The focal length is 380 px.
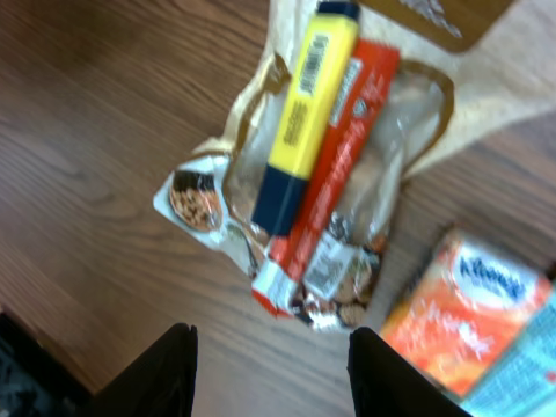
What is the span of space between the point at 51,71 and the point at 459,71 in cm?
31.1

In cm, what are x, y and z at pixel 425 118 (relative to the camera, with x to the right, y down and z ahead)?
(7.0, -4.3, 17.7)

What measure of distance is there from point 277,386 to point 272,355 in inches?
0.97

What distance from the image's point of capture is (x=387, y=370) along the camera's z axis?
0.069m

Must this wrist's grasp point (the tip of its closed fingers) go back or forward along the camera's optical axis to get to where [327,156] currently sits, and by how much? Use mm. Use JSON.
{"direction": "forward", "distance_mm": 94}

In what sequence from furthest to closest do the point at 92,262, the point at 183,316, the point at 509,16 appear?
the point at 92,262 > the point at 183,316 > the point at 509,16

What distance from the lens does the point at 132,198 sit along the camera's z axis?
299 millimetres

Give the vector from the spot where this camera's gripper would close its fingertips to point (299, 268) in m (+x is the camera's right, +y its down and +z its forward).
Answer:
(0.013, -0.002, 0.112)

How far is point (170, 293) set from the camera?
30.1 cm

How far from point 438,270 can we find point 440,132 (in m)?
0.068

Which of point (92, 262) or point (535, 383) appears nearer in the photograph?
point (535, 383)

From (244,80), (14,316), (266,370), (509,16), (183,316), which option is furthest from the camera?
(14,316)

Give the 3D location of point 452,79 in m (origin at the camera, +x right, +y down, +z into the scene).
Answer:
(0.076, -0.056, 0.163)

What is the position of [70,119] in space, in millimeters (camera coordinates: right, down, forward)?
(-174, -74, 310)

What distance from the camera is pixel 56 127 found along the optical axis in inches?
12.56

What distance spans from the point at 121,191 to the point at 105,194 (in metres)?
0.017

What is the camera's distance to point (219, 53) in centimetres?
24.5

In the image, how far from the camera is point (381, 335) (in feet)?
0.690

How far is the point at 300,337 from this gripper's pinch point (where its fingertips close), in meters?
0.175

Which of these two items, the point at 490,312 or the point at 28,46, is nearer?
the point at 490,312

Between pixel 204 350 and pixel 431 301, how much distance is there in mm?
185

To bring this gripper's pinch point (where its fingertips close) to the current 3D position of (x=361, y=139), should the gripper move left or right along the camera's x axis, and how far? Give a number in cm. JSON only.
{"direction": "right", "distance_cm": 4.1}

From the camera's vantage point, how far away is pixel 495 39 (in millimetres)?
165

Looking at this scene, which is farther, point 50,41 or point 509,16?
point 50,41

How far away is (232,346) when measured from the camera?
286mm

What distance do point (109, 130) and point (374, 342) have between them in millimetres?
280

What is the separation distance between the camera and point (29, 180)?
34.6 cm
